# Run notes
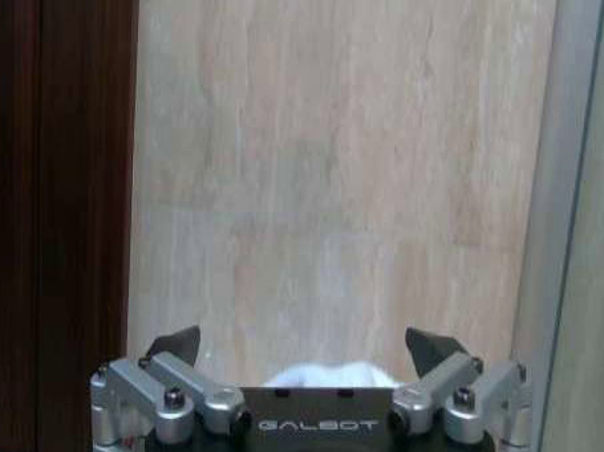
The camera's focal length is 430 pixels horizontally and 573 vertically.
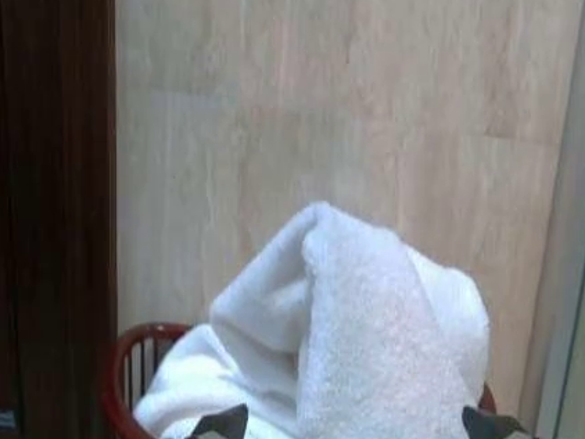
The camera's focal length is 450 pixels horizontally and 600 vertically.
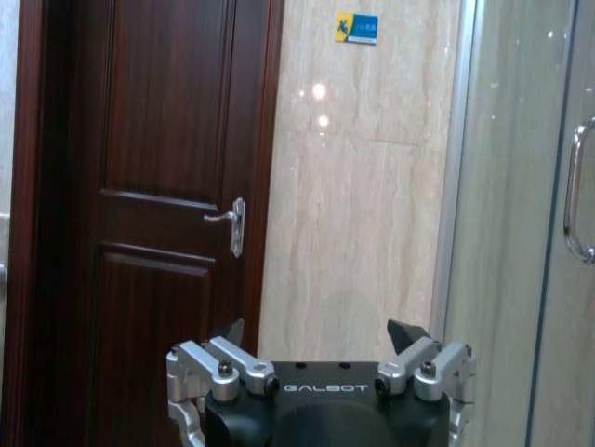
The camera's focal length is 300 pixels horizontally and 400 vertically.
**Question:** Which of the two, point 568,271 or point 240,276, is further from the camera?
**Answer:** Point 240,276.

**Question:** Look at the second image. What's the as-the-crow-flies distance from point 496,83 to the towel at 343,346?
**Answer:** Roughly 33.4 cm.

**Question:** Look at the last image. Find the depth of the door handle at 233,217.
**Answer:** Roughly 101.8 cm.

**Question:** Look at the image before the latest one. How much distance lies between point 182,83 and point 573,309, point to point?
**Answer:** Roughly 46.8 cm.

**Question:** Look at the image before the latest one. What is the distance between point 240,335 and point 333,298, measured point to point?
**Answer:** Roughly 12.0 cm.

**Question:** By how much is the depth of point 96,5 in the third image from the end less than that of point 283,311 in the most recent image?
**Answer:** 41.9 cm.

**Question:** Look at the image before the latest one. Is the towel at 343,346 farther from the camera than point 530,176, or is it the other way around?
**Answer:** Point 530,176.

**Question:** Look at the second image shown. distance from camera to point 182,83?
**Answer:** Roughly 51.5 cm.

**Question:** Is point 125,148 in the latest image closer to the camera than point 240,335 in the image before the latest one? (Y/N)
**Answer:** N.

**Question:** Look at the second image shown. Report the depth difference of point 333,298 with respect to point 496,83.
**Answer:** Roughly -20.1 cm.

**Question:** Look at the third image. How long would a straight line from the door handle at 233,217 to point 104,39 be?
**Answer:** Roughly 66.2 cm.

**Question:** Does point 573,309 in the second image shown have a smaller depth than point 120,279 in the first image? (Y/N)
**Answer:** Y.

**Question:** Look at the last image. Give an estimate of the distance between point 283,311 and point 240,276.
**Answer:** Roughly 20.1 cm.

